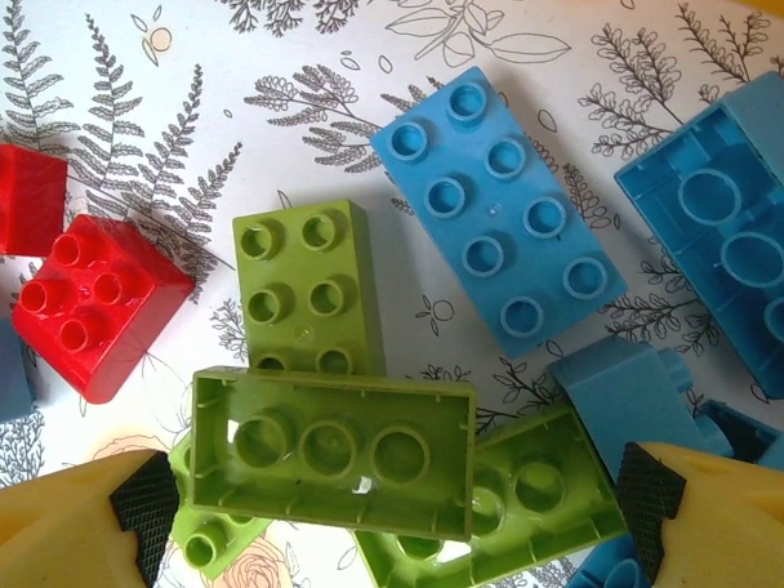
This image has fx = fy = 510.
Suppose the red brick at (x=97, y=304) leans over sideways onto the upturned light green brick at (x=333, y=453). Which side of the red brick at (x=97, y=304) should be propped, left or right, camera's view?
Right.
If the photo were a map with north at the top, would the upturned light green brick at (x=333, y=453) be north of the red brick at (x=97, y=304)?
No.
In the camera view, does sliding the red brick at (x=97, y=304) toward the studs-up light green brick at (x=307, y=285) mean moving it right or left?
Right.
